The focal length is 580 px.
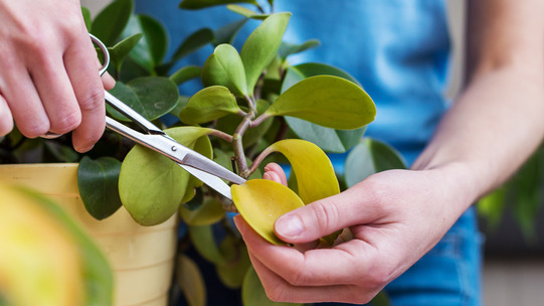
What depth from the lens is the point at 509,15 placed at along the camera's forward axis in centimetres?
70

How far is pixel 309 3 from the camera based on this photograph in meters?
0.68

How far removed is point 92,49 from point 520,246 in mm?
1420

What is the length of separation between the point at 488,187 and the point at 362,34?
231mm

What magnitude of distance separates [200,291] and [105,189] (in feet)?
0.59

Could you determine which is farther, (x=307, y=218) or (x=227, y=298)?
(x=227, y=298)

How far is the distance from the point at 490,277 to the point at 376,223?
53.9 inches

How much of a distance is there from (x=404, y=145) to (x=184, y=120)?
375 mm

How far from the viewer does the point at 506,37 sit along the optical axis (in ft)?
2.28

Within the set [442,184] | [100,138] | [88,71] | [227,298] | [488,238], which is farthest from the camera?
[488,238]

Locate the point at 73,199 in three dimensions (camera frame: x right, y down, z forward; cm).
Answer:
(-12, 3, 35)

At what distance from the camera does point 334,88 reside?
0.35m

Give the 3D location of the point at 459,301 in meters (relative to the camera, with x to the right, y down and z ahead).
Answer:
(0.20, 0.16, 0.65)

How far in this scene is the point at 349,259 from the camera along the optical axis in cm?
33

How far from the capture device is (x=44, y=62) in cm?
28

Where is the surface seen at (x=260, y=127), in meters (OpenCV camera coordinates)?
(-0.01, -0.02, 0.41)

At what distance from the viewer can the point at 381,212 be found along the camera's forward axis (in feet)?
1.19

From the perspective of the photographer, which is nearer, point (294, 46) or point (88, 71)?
point (88, 71)

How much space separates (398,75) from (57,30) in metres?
0.48

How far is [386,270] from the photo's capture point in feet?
1.16

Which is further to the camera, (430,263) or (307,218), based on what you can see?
(430,263)

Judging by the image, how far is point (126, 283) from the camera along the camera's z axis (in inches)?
14.5

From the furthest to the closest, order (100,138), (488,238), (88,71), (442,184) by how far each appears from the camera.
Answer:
(488,238), (442,184), (100,138), (88,71)
